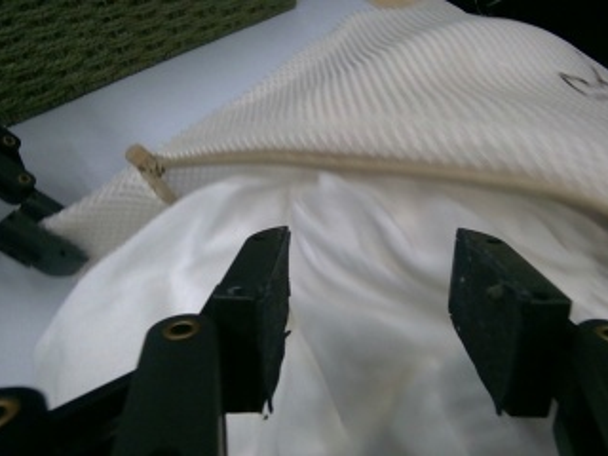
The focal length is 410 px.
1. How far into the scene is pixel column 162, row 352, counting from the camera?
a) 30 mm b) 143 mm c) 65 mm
c) 65 mm
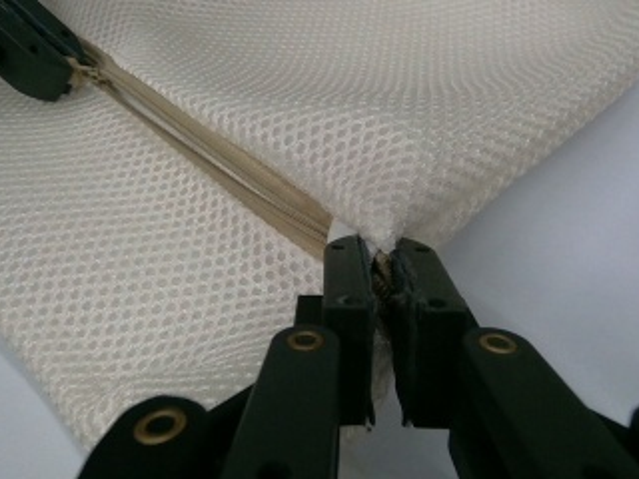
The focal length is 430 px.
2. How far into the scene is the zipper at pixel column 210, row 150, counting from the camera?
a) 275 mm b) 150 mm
b) 150 mm
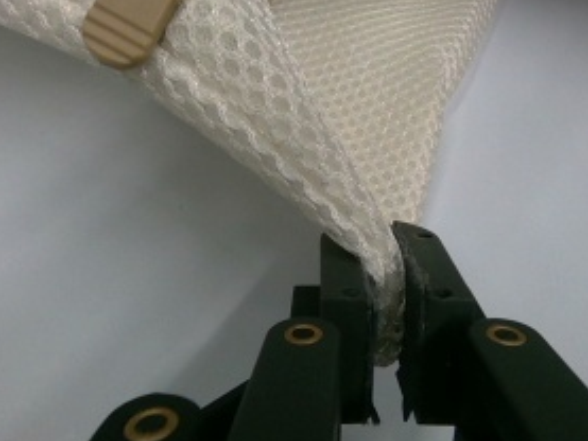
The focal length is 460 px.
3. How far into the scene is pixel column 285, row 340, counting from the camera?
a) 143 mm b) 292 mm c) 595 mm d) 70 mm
d) 70 mm
